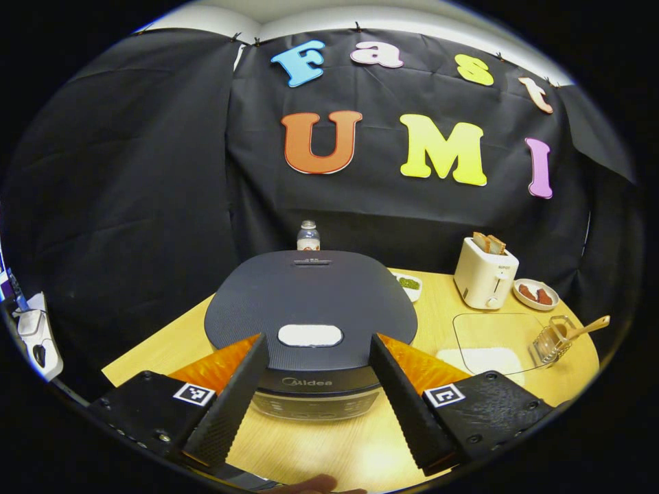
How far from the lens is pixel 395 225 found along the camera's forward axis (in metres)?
0.774

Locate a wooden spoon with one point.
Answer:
(588,328)

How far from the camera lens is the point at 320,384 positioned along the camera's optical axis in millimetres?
132

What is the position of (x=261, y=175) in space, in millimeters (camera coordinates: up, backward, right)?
(324, -795, -267)

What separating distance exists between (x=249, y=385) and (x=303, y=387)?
6.0 centimetres

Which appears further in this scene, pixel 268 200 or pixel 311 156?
pixel 268 200

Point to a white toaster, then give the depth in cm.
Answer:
(484, 273), 42.7 cm

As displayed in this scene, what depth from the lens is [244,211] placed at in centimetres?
87.3

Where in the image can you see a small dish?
(535, 293)

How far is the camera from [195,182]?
0.690 meters

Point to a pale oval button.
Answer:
(309, 335)

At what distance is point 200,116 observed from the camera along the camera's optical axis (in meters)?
0.600

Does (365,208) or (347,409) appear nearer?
(347,409)

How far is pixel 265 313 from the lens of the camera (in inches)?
7.14

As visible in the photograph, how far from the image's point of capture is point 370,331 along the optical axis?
0.535 ft

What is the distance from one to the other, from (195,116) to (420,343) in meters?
1.088

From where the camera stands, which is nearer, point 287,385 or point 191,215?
point 287,385

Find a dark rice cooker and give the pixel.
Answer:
[309, 309]

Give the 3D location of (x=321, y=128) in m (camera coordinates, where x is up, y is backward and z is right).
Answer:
(0.504, -0.707, -0.028)

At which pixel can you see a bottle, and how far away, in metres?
(307,237), 0.567 metres

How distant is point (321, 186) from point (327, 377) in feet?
2.424

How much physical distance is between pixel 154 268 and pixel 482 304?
106.0cm

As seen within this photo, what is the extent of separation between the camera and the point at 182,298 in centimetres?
73.2
